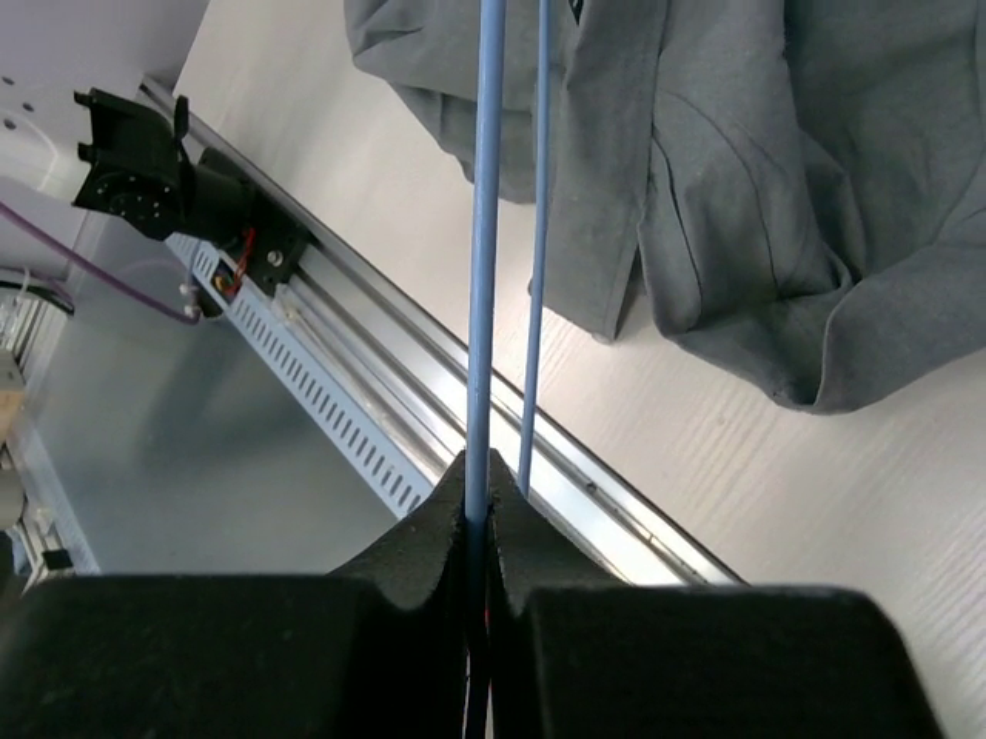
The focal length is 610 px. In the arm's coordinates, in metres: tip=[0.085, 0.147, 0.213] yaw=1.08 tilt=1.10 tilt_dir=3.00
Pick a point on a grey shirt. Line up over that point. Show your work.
Grey shirt: pixel (724, 170)
Going straight down, the gripper lands at: (698, 454)
Offset right in the image ≈ 0.037 m
Offset up in the image ≈ 0.116 m
Image right, in the arm's axes = (cos(yaw), sin(yaw)) = (cos(1.08), sin(1.08)) = (0.471, 0.882)
Image up, in the arm's axes = (-sin(yaw), cos(yaw)) = (-0.882, 0.471)
Move = offset right * image right + offset up * image up = 0.037 * (0.471, 0.882) + 0.116 * (-0.882, 0.471) = (-0.085, 0.087) m
New position = tip + move = (0.085, 0.147) + (-0.085, 0.087) = (0.000, 0.234) m
Length of the move = sqrt((-0.085)^2 + 0.087^2) = 0.122 m
Lined up before the move (within 0.02 m)? 0.122 >= 0.02, so no
